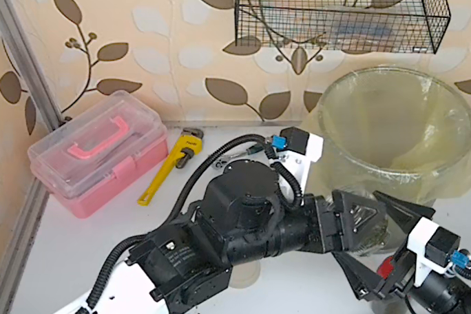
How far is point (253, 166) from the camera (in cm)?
51.7
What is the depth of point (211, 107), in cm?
123.1
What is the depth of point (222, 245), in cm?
50.4
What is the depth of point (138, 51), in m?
1.105
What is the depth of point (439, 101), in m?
0.902
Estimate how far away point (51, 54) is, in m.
1.123
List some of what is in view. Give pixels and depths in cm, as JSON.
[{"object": "pink plastic toolbox", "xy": [87, 162], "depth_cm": 101.4}]
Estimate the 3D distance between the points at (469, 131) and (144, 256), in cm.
58.9
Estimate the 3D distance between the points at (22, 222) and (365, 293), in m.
0.832
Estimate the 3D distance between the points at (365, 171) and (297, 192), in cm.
26.4
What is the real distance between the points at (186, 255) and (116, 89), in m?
0.733
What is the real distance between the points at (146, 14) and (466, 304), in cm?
81.2
